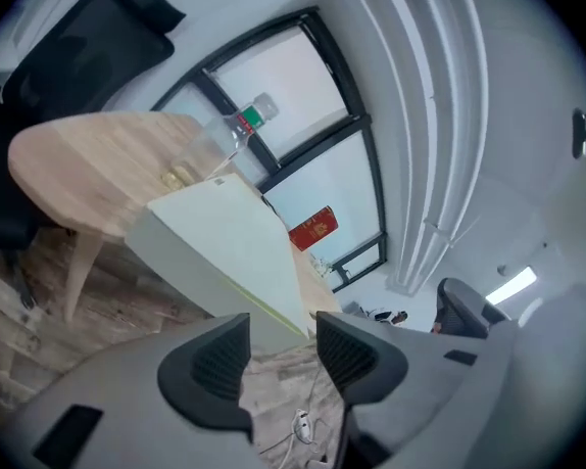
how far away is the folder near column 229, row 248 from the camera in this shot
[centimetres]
It's 14.5 cm away.
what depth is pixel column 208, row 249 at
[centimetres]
It's about 11.6 cm away.
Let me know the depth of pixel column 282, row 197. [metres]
Close to 1.297 m.
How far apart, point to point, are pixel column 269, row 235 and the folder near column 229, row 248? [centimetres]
My estimate is 14.4 cm.
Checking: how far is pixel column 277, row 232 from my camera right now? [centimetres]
36.2 cm, roughly.
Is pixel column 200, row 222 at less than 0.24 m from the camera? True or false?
True.
